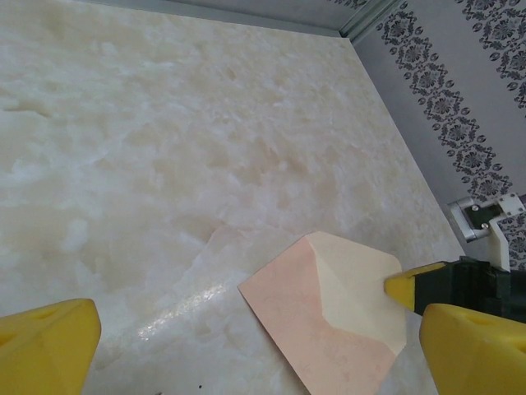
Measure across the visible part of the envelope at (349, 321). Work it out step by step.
Real size: about 17.7 cm
Endpoints: (296, 244), (386, 373)
Size in the image = sqrt((386 - 296)^2 + (373 - 244)^2) = 157 px
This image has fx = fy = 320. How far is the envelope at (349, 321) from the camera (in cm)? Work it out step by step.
Distance from the camera = focal length * real size / size in the image = 320 * 17.7 / 157 = 36.1 cm
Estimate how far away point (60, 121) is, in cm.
25.6
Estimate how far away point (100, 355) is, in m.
0.215
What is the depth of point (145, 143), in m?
0.294
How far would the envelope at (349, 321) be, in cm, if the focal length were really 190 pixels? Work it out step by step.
Distance from the camera = focal length * real size / size in the image = 190 * 17.7 / 157 = 21.4 cm
